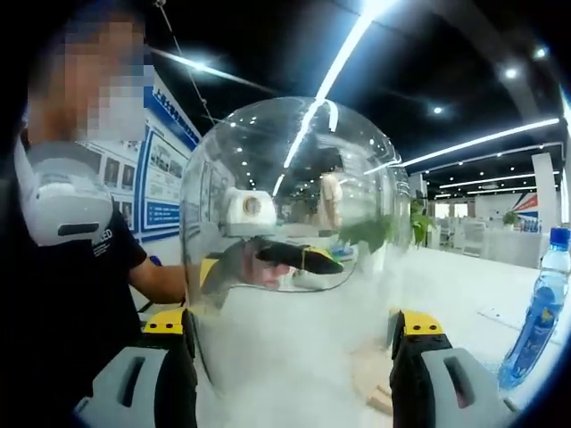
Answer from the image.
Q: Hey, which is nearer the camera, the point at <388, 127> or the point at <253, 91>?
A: The point at <388, 127> and the point at <253, 91> differ in depth, and the closer of them is the point at <253, 91>.
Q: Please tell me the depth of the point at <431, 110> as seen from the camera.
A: As far as I can tell, the point at <431, 110> is 7.0 feet from the camera.
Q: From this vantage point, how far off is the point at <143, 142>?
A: The distance between the lens and the point at <143, 142> is 4.4 feet.
